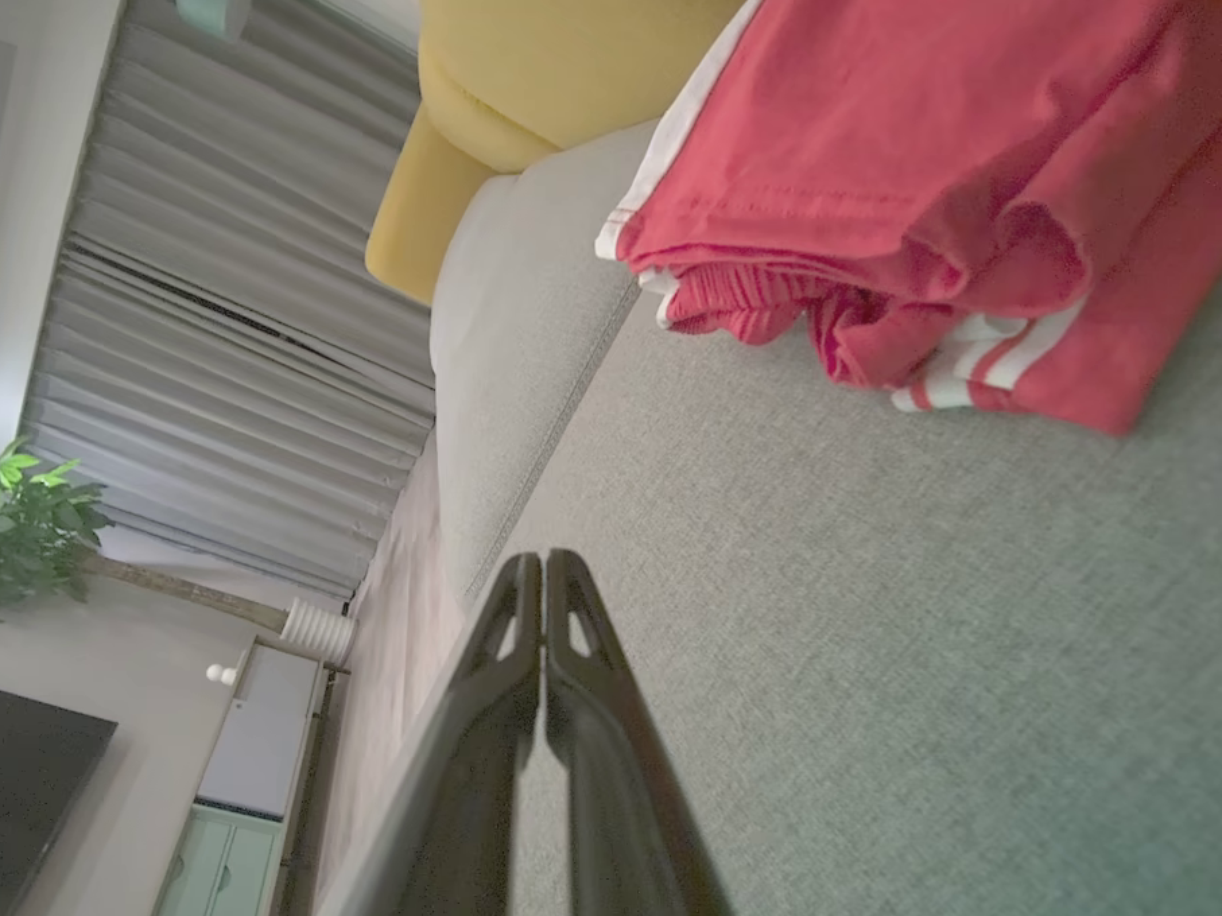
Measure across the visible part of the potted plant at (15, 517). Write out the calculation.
True span ≈ 69.7 cm
Edges: (0, 456), (36, 595)
Span in pixels = √((36 - 0)² + (595 - 456)²) = 144 px
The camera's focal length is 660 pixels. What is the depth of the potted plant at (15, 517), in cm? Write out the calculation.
Distance = focal length · true span / span in pixels = 660 · 69.7 / 144 = 319.5 cm
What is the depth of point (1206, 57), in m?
0.11
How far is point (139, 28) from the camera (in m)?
2.99
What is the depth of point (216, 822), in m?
2.27
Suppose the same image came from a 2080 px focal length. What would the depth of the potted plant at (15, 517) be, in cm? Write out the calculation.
Distance = focal length · true span / span in pixels = 2080 · 69.7 / 144 = 1006.8 cm
